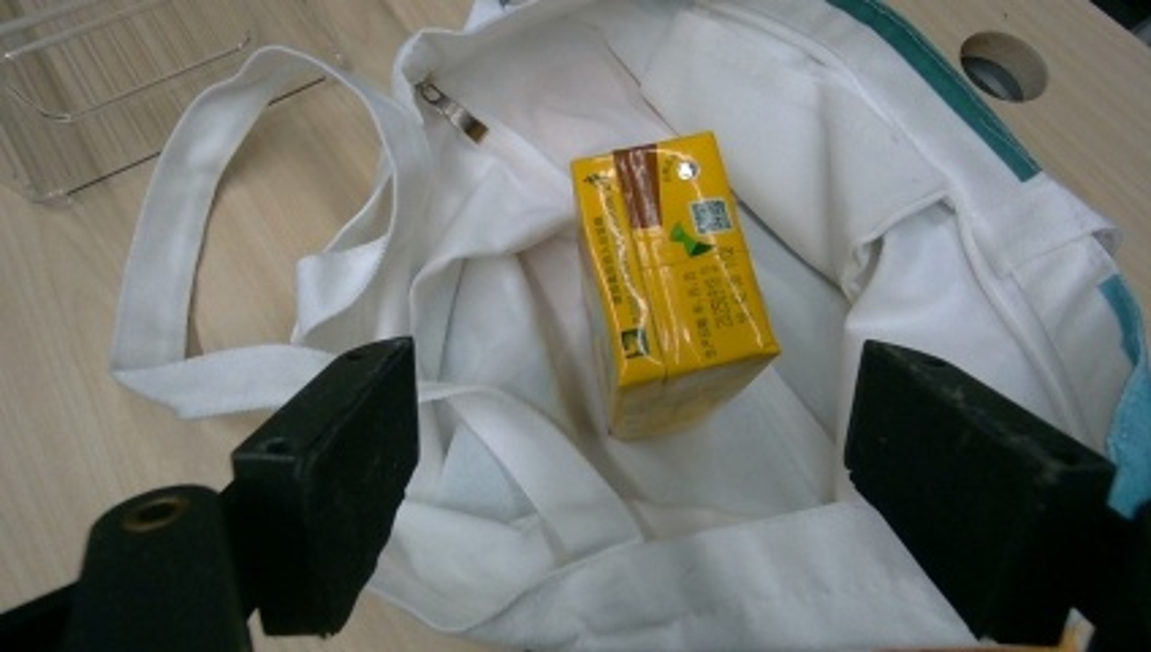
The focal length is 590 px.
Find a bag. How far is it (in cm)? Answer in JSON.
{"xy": [693, 539], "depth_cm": 18.1}
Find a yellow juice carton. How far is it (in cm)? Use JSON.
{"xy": [685, 340], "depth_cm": 14.2}
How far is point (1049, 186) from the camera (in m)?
0.205
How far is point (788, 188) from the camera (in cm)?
24.9
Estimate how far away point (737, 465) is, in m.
0.235
